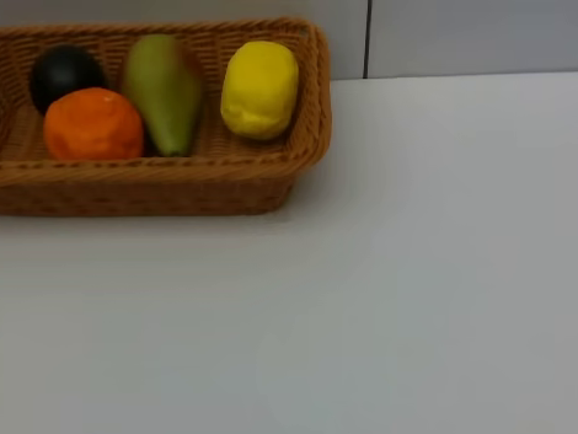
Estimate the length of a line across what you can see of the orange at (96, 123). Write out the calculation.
True size ≈ 7.2 cm
Edge pixels: (44, 123), (142, 123)
Apparent size = 142 − 44 = 98 px
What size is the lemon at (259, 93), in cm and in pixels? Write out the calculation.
True size ≈ 7.5 cm
Edge pixels: (252, 138), (268, 42)
Apparent size = √((268 − 252)² + (138 − 42)²) = 97 px
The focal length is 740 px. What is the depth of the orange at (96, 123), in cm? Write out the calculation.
Depth = focal length × true size ÷ apparent size = 740 × 7.2 ÷ 98 = 54.4 cm
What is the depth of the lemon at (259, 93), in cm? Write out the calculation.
Depth = focal length × true size ÷ apparent size = 740 × 7.5 ÷ 97 = 57.2 cm
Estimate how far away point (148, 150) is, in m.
0.582
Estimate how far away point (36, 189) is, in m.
0.522
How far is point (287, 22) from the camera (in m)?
0.611
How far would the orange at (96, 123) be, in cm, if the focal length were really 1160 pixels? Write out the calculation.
Depth = focal length × true size ÷ apparent size = 1160 × 7.2 ÷ 98 = 85.2 cm
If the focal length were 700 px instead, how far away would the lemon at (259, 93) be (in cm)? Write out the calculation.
Depth = focal length × true size ÷ apparent size = 700 × 7.5 ÷ 97 = 54.1 cm
